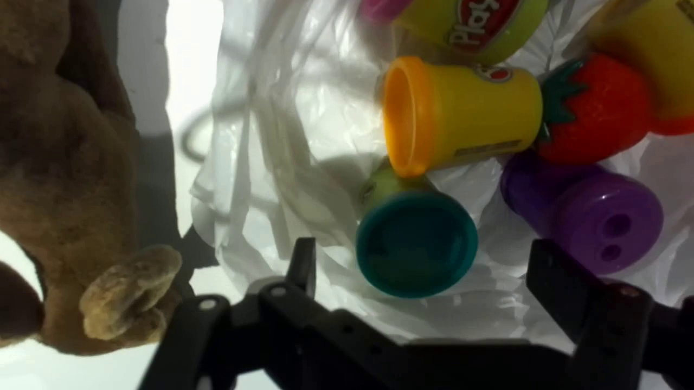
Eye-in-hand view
1. Along the viewing direction, how far away is the red tomato? Measure in m.
approximately 0.152 m
2. Seen from the camera, which is farther off, the teal-lidded tub at [416, 246] or the pink-lidded Play-Doh tub at [482, 25]?
the teal-lidded tub
3. Tell me the width of the teal-lidded tub at [416, 246] in the real world. Measure in m.
approximately 0.050 m
4. Let me check the distance from the purple tub at [607, 216] to the teal-lidded tub at [416, 246]. Measure in m.
approximately 0.076 m
5. camera to the purple tub at [607, 216] distance pls
Measure in m.
approximately 0.158 m
